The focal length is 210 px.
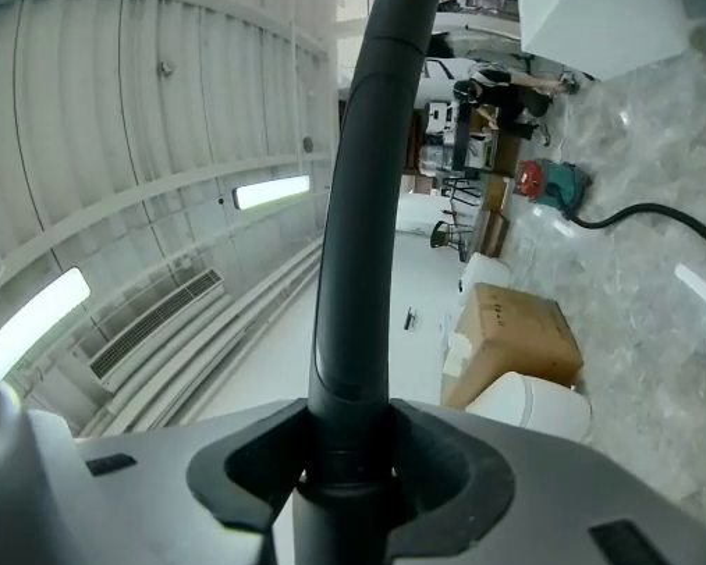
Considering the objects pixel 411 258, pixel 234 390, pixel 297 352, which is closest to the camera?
pixel 234 390

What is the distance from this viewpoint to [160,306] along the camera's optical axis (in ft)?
4.114

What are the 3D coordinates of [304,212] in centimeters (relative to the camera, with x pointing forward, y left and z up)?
(314.1, 74.7, 109.1)

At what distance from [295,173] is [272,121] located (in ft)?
2.498

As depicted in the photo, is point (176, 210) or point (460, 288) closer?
point (176, 210)

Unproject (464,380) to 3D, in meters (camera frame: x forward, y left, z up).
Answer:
(1.121, -0.683, -0.591)

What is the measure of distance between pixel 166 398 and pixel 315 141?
12.112 ft

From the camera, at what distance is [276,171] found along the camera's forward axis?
93.30 inches

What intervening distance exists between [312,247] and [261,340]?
4.685ft

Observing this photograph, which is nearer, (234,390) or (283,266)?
(234,390)

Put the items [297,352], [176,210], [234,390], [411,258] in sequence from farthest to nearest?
[411,258] > [297,352] > [234,390] > [176,210]

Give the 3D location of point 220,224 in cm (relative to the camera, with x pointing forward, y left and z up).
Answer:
(182.0, 127.6, 57.5)

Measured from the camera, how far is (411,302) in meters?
2.605

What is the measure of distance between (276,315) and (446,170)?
3.748 m

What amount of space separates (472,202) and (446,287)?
184.0cm

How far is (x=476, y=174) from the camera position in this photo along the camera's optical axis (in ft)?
10.567

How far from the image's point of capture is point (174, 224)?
4.506 feet

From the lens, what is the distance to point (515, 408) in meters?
0.681

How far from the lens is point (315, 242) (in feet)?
9.769

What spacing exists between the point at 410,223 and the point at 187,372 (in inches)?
208.21

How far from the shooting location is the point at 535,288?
1488 millimetres

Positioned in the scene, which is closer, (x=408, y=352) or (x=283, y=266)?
(x=408, y=352)

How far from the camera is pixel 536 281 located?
1475 mm
